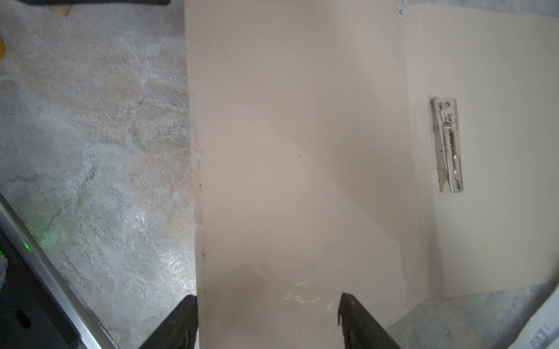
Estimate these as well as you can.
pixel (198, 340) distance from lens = 17 centimetres.
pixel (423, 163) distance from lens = 22 centimetres.
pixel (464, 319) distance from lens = 22 centimetres.
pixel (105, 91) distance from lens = 19 centimetres.
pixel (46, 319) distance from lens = 15 centimetres.
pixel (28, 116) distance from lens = 17 centimetres.
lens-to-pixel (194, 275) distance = 18 centimetres.
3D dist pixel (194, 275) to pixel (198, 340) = 5 centimetres.
